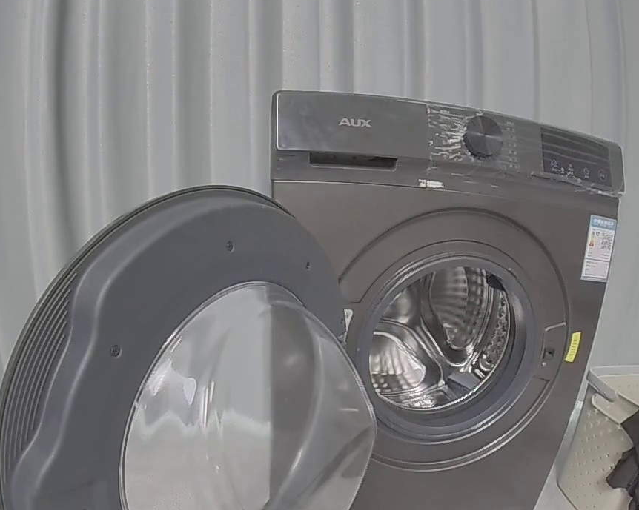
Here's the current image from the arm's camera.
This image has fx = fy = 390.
From the viewpoint of this photo, point x=405, y=277 is 569 millimetres away.
Of point x=47, y=269 and point x=476, y=468, the one sitting further away is point x=47, y=269.
Straight-line distance, point x=109, y=165 to point x=30, y=249: 358 millimetres.
Between point x=30, y=249 and point x=448, y=161, the more distant from the lens is point x=30, y=249.
In the comparison between point x=109, y=165 and point x=537, y=340, the closer to the camera is point x=537, y=340.
The vector from point x=405, y=277 to point x=476, y=468 has a length of 400 millimetres.
